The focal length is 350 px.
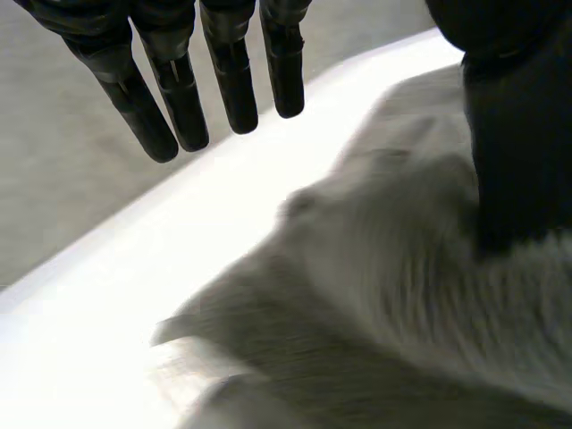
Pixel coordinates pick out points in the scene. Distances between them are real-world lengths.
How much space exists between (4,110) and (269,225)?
514 millimetres

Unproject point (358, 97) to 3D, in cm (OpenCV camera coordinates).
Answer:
(10.3, -17.2, 50.2)

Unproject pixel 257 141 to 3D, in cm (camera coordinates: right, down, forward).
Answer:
(-4.8, -12.5, 58.0)

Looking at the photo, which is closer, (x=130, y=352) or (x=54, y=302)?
(x=130, y=352)

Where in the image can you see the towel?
(402, 296)

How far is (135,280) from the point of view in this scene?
0.332m

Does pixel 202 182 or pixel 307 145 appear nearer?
pixel 307 145

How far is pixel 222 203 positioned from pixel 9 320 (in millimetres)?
292

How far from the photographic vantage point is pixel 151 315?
0.869 ft

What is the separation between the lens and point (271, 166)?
1.404 ft

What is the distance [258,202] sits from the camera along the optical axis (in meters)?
0.350

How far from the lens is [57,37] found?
1.854 ft

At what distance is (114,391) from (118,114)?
0.548 metres

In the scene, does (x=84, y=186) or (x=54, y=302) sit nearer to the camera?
(x=54, y=302)

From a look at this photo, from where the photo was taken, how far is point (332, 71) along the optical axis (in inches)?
33.79

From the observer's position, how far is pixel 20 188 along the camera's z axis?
558mm

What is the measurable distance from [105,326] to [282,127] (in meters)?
0.405

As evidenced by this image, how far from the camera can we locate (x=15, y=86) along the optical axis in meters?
0.540
